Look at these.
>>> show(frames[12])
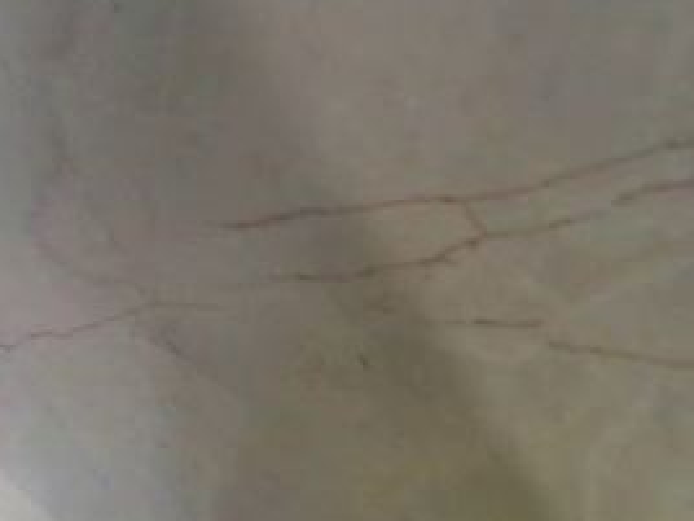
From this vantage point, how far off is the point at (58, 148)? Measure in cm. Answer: 7.1
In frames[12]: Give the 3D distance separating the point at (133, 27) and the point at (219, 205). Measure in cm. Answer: 1.3
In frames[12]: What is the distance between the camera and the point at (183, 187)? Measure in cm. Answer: 6.7
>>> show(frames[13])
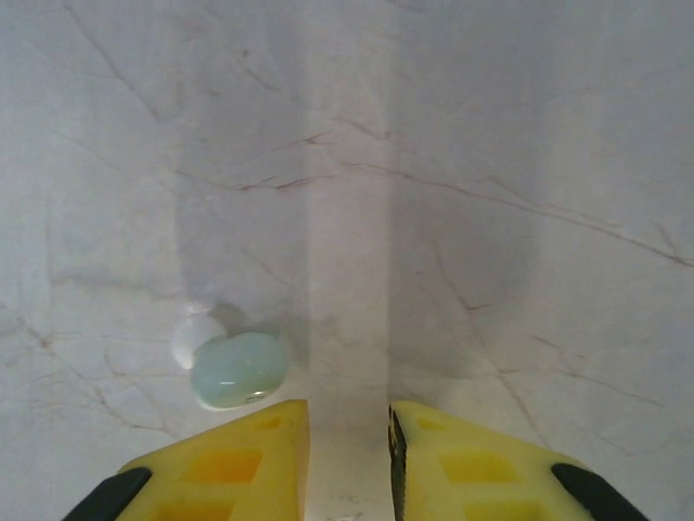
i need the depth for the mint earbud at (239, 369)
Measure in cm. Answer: 10.0
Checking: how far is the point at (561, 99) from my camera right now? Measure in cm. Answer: 8.3
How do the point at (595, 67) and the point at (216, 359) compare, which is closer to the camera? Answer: point at (595, 67)
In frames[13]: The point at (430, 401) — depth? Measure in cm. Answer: 9.2
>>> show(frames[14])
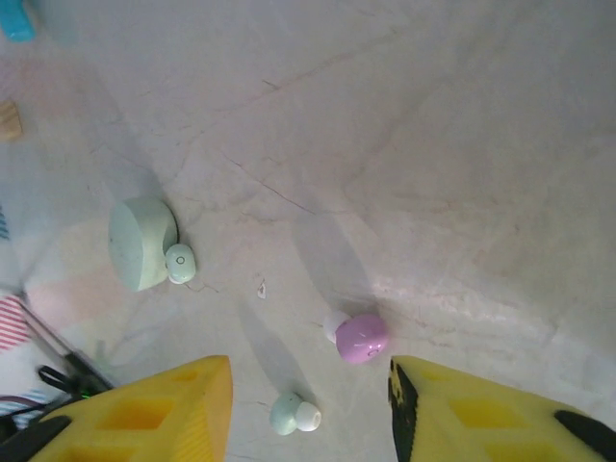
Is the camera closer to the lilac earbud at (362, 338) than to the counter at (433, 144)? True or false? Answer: false
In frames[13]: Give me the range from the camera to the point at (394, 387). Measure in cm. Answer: 9.4
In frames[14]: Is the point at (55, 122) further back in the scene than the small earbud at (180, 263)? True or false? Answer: true
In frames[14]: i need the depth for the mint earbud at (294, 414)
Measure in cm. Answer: 17.4
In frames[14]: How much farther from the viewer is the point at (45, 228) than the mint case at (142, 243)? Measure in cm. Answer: 19.8
